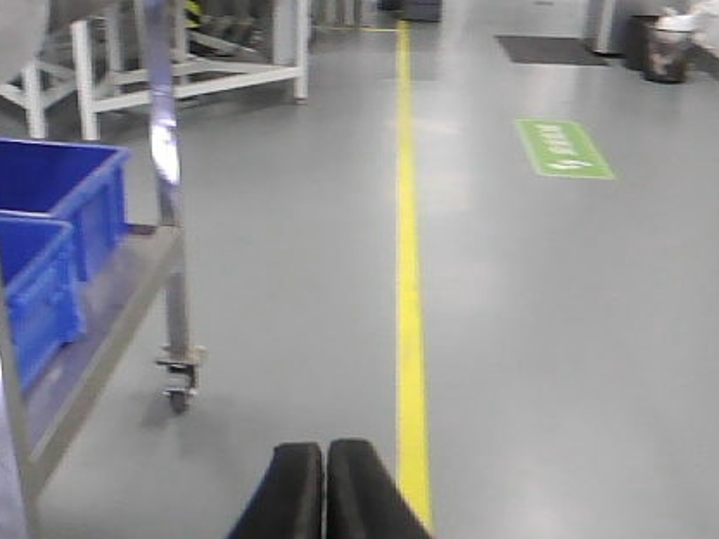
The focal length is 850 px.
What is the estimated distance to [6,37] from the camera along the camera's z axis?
0.706 meters

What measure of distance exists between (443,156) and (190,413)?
6.222 ft

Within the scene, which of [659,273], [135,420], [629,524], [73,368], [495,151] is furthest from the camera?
[495,151]

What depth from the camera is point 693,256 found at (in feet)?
8.509

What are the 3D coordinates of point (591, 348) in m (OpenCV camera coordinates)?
(0.553, 0.188, 2.067)

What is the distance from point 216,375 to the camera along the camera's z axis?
1.871 meters

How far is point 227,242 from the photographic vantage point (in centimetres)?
252.6

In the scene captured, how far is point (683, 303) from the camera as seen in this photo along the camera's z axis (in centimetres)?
230.8

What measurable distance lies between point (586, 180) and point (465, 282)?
3.405ft

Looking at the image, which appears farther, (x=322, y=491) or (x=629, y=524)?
(x=629, y=524)

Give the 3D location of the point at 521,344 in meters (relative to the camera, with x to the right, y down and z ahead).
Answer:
(0.387, 0.181, 2.066)

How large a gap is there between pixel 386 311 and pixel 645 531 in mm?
877

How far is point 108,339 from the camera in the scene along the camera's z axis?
123.0 centimetres

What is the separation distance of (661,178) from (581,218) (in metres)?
0.576

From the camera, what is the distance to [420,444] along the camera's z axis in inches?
66.41

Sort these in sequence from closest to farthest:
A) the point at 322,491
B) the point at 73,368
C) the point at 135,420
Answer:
the point at 322,491
the point at 73,368
the point at 135,420

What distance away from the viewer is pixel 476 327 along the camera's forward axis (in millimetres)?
2134

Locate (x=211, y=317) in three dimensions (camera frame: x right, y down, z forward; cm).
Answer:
(-36.8, 11.9, 211.2)

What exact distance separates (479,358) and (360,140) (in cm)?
168.3

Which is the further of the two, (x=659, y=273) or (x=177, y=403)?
(x=659, y=273)

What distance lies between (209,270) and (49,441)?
1358 millimetres

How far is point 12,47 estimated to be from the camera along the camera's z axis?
2.338ft
